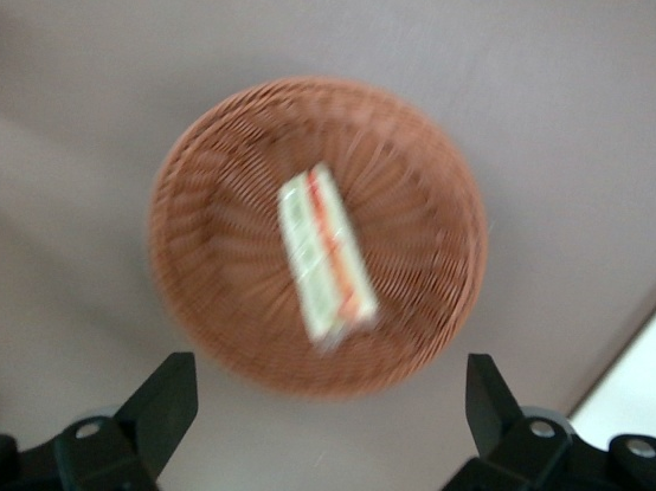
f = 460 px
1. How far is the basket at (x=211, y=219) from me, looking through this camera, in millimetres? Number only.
436
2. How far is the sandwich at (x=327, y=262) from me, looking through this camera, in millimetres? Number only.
350
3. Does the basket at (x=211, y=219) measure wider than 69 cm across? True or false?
False
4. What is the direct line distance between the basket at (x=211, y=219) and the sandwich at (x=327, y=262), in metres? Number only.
0.150
